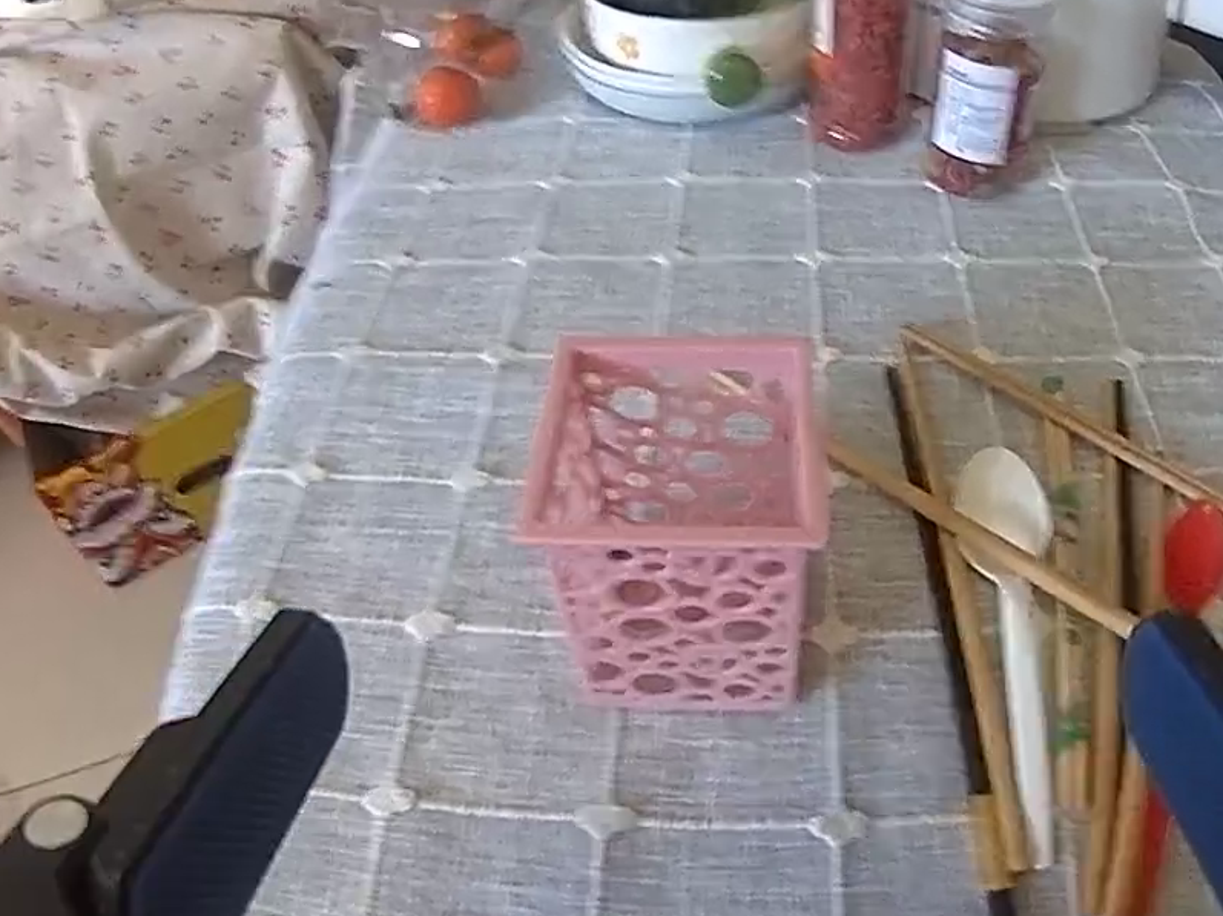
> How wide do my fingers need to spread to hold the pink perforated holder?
7.8 cm
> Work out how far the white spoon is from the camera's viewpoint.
34.3 cm
